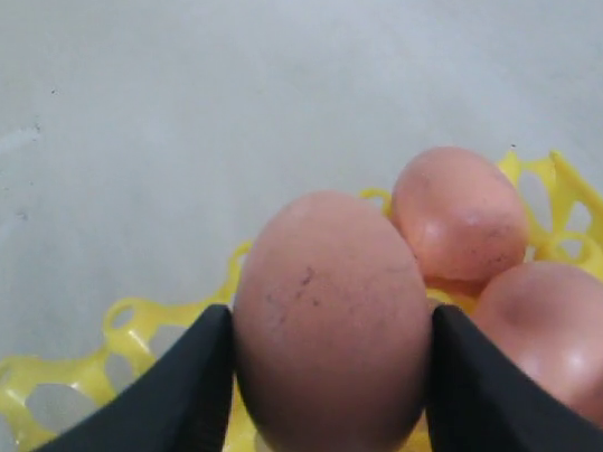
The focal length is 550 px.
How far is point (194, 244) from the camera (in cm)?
27.3
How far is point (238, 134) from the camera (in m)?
0.318
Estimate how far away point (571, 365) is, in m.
0.131
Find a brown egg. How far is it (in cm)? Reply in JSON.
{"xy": [331, 317], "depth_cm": 9.6}
